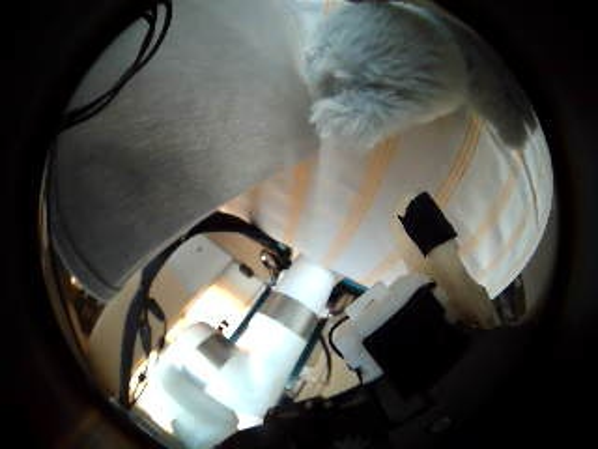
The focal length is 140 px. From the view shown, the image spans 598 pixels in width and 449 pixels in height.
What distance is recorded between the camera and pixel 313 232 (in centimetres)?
17.8

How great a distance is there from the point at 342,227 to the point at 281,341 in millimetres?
171

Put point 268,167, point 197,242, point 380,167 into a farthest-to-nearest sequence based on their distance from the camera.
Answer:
point 197,242 > point 380,167 > point 268,167

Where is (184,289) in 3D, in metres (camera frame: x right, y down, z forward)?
(-2.514, 1.504, 2.380)

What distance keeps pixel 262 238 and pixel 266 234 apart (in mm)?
10

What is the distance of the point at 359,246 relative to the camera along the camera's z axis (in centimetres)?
15.3

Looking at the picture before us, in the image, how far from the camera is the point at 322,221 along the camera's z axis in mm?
160

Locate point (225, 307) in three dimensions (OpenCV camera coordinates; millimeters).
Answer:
(-1475, 1756, 2381)

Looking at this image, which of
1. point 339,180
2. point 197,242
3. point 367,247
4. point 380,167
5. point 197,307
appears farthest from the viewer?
point 197,242

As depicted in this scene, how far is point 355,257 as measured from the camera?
16.6 centimetres

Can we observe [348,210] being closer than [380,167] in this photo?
No

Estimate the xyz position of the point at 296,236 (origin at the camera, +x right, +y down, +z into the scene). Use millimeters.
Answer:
(-3, 22, 199)

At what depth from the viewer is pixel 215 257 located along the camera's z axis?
3.082 meters

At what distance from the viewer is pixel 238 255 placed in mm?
2768

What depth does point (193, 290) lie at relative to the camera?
2.421m

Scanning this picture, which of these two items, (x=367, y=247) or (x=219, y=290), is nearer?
(x=367, y=247)

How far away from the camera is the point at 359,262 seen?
16.7 cm

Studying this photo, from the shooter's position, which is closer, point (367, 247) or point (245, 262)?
point (367, 247)

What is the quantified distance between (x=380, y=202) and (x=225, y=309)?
3266 mm

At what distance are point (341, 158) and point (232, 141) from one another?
9.1 cm

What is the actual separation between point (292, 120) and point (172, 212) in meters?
0.080

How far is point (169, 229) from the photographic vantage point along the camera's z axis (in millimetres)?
37

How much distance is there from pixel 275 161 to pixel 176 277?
12.970 feet
